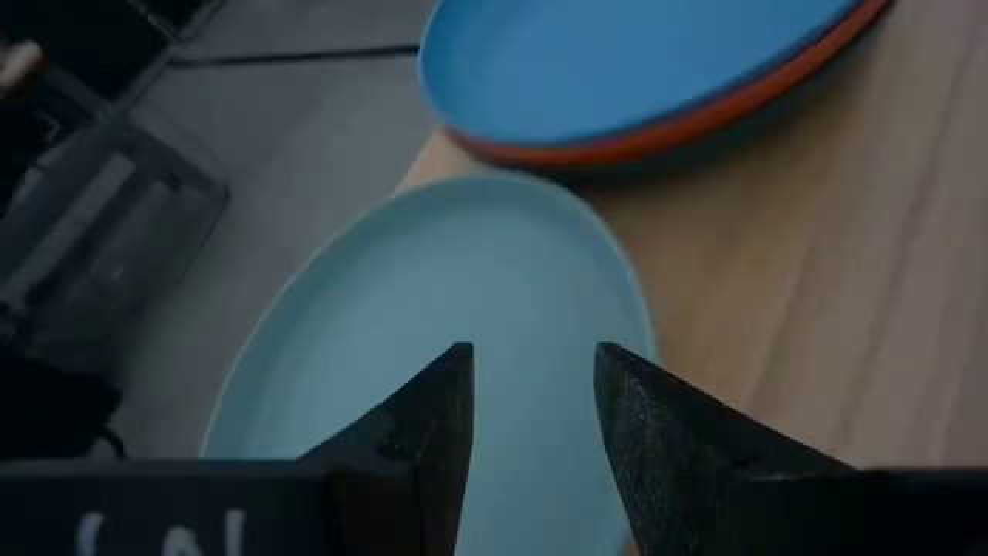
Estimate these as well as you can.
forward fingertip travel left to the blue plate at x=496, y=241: 12 centimeters
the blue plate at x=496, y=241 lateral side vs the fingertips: Left
